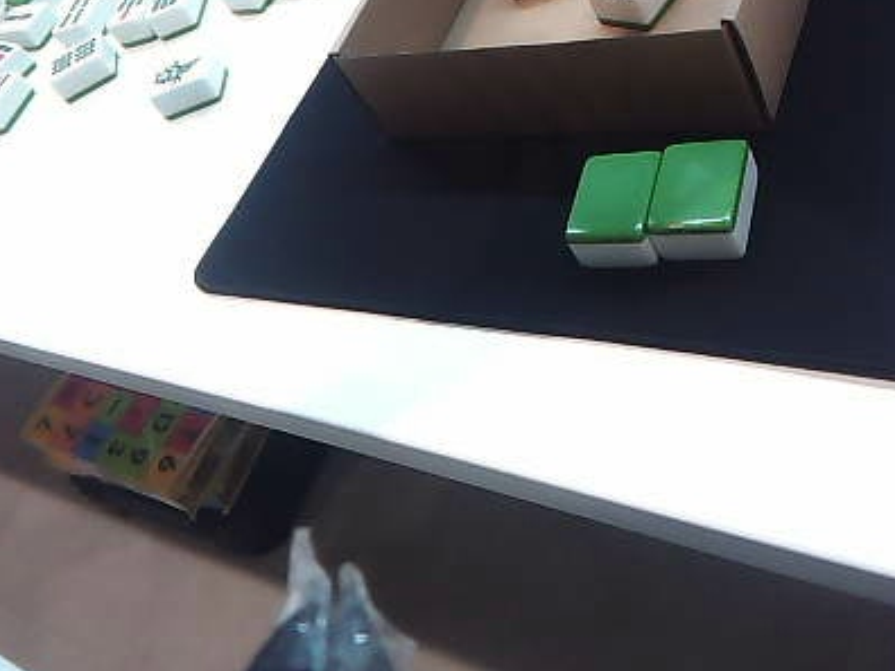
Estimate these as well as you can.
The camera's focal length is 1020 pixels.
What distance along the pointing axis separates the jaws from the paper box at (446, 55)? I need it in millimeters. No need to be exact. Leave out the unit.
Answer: 365
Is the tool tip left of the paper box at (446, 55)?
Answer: Yes.
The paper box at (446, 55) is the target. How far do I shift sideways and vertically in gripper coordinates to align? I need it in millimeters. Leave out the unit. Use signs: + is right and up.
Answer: (10, -104)
